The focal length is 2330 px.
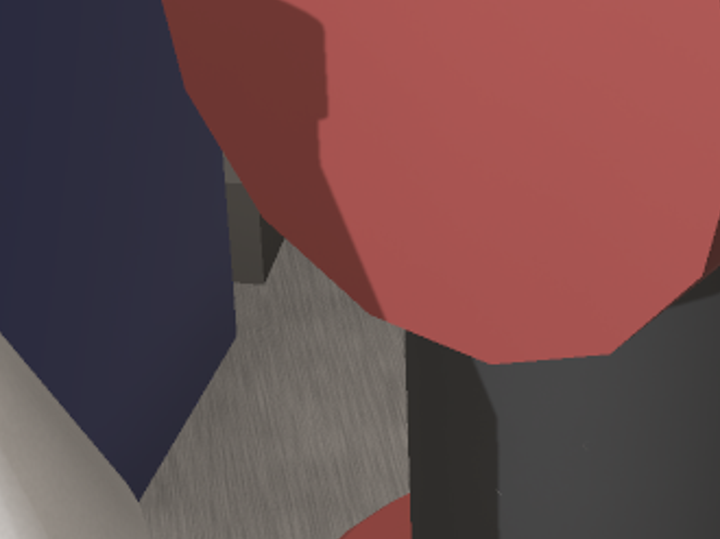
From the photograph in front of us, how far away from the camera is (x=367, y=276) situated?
37.0cm

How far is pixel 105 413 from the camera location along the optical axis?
53.6cm

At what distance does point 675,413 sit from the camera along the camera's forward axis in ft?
1.246

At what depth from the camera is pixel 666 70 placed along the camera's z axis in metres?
0.312

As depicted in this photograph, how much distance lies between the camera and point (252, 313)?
63.4 cm

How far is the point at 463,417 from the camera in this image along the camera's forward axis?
39.8 centimetres
